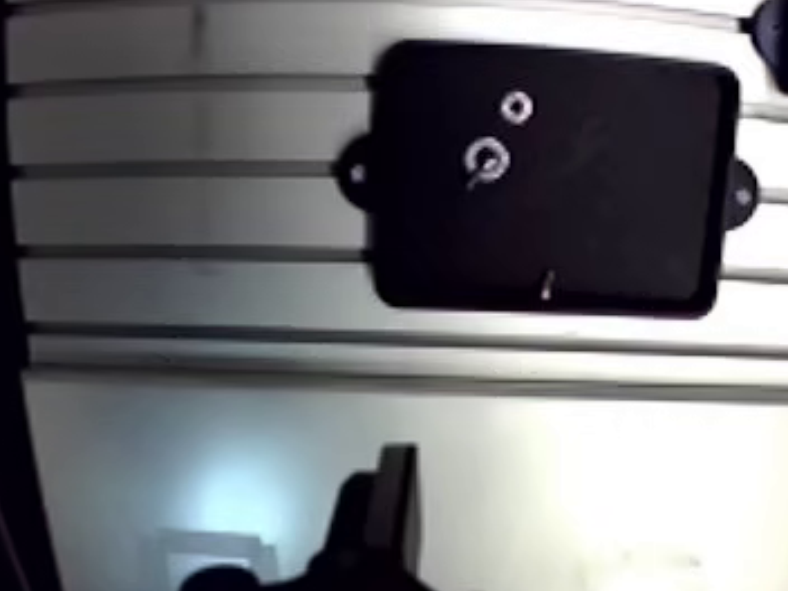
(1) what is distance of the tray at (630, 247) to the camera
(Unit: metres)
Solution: roughly 0.49 m
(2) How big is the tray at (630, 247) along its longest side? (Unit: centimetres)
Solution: roughly 24 cm
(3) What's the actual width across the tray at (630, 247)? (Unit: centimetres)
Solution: roughly 15 cm
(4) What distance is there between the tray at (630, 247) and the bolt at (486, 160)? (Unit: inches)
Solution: roughly 4 in
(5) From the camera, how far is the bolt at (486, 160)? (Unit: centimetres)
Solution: roughly 47 cm
